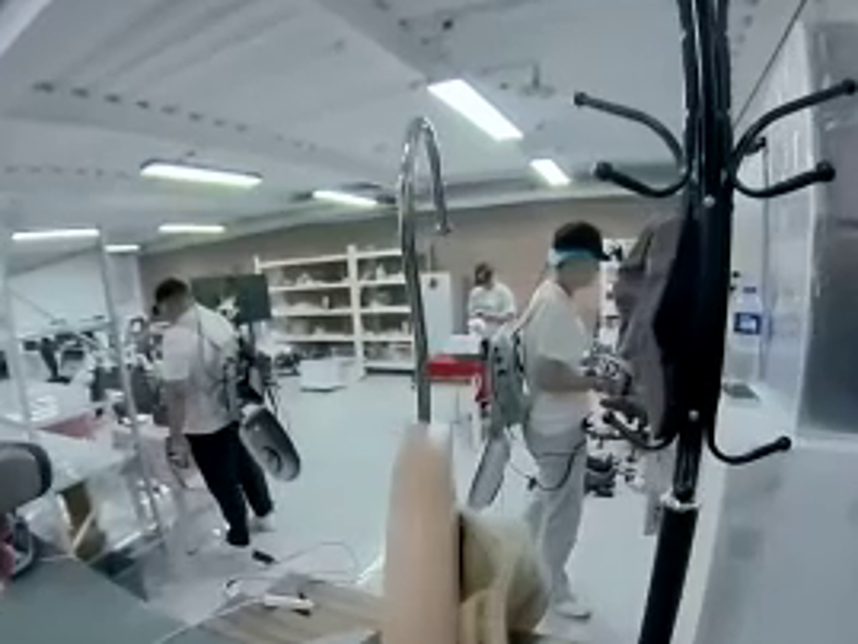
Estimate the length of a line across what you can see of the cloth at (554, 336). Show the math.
Real size: about 58.6 cm
Endpoints: (554, 282), (554, 431)
Size in pixels = 431 - 282 = 149 px
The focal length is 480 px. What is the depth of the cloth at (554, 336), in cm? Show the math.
Depth = focal length * real size / size in pixels = 480 * 58.6 / 149 = 188.8 cm
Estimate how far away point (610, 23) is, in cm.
220.1
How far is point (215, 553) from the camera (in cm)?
268.2
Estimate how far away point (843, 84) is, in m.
0.43
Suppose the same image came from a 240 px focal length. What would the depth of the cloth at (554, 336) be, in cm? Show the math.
Depth = focal length * real size / size in pixels = 240 * 58.6 / 149 = 94.4 cm
